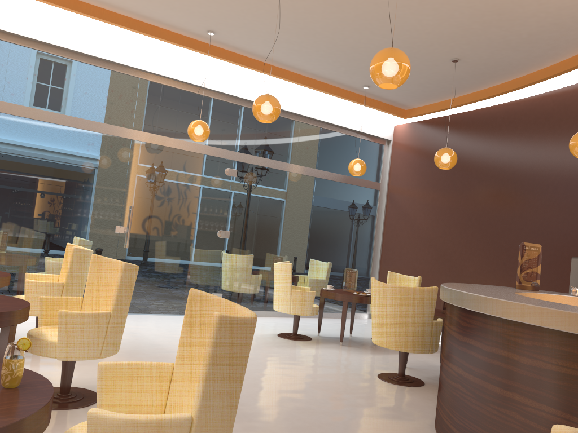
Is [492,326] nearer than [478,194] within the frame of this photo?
Yes

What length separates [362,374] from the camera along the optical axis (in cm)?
525

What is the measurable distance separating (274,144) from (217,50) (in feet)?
6.06

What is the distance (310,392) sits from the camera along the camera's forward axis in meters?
4.37

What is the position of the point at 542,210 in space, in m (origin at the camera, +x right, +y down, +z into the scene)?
(3.48, -0.08, 6.87)

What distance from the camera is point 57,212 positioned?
21.8 ft

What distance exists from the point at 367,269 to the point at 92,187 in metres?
5.23

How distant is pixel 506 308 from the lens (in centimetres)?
270

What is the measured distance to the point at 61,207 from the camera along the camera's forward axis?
21.9 feet

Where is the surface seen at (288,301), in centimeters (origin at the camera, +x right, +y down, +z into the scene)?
(0, 112, 660)

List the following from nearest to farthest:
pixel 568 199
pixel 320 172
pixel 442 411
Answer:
pixel 442 411 < pixel 568 199 < pixel 320 172

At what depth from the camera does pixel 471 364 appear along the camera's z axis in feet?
9.81

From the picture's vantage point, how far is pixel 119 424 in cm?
157

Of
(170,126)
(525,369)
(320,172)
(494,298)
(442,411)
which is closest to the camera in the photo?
(525,369)

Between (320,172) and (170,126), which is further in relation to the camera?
(320,172)

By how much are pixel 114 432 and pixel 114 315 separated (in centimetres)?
199

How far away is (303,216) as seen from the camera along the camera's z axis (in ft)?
28.8

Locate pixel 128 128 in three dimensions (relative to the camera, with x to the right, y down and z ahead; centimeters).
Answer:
(-229, -126, 713)

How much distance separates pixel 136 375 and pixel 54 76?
5626 millimetres

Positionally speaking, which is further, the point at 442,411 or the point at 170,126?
the point at 170,126

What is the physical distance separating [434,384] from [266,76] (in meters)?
5.22

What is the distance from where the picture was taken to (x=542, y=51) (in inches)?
245

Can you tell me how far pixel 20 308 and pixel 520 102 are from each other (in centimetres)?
709
